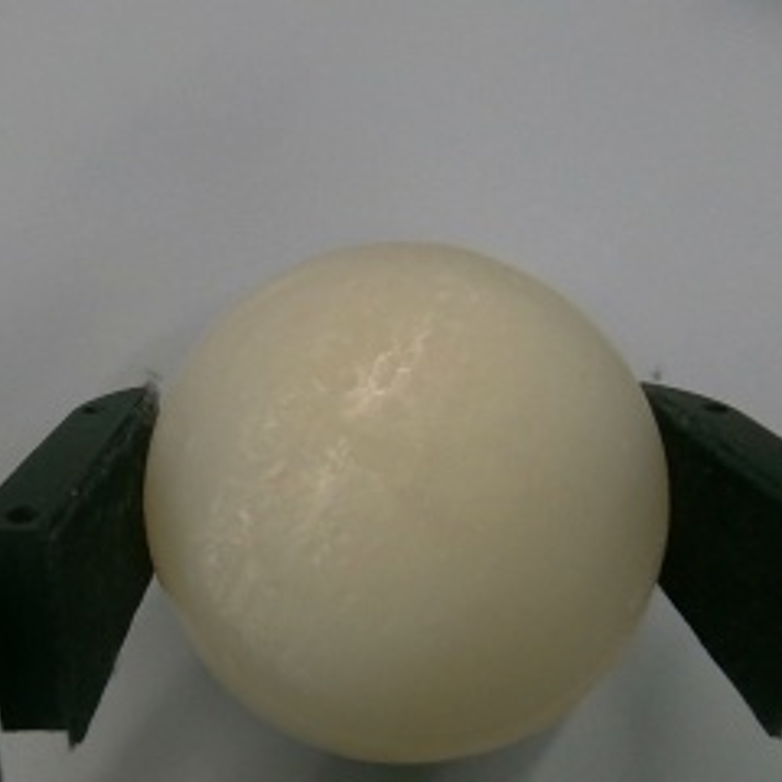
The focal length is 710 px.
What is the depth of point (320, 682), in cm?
7.2
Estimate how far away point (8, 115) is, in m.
0.159
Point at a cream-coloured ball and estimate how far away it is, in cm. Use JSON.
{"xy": [405, 483], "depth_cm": 7.4}
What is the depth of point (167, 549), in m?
0.080
